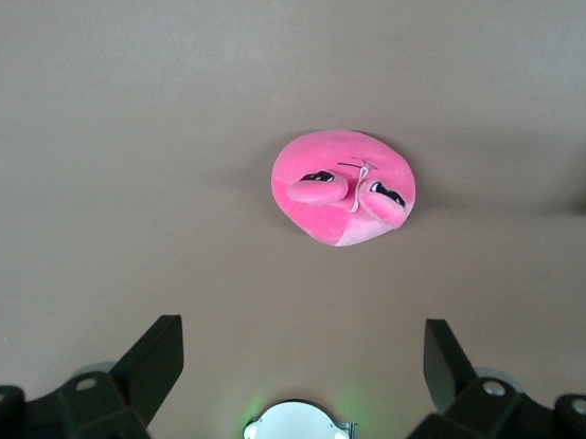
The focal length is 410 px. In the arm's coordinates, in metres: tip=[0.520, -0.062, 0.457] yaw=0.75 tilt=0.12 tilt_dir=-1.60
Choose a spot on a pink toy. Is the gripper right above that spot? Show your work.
Pink toy: at (343, 185)
Spot straight below the gripper: (343, 201)
Offset right in the picture ≈ 0.002 m
Offset up in the picture ≈ 0.020 m
Picture right, in the arm's axes = (cos(yaw), sin(yaw)) = (cos(0.75), sin(0.75)) = (0.732, 0.682)
Picture up, in the arm's axes = (-sin(yaw), cos(yaw)) = (-0.682, 0.732)
Move = offset right × picture right + offset up × picture up = 0.002 × (0.732, 0.682) + 0.020 × (-0.682, 0.732) = (-0.012, 0.016) m
Goal = tip + move = (0.520, -0.062) + (-0.012, 0.016) = (0.508, -0.046) m
Length of the move = √((-0.012)² + 0.016²) = 0.02000 m
Lined up (within 0.02 m)? 0.02000 ≥ 0.02, so no
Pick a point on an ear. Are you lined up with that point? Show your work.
Ear: at (322, 187)
Spot straight below the gripper: (343, 201)
Offset right in the picture ≈ -0.019 m
Offset up in the picture ≈ 0.019 m
Picture right, in the arm's axes = (cos(yaw), sin(yaw)) = (cos(0.75), sin(0.75)) = (0.732, 0.682)
Picture up, in the arm's axes = (-sin(yaw), cos(yaw)) = (-0.682, 0.732)
Move = offset right × picture right + offset up × picture up = -0.019 × (0.732, 0.682) + 0.019 × (-0.682, 0.732) = (-0.027, 0.001) m
Goal = tip + move = (0.520, -0.062) + (-0.027, 0.001) = (0.493, -0.061) m
Length of the move = √((-0.027)² + 0.001²) = 0.027 m
Lined up (within 0.02 m)? 0.027 ≥ 0.02, so no
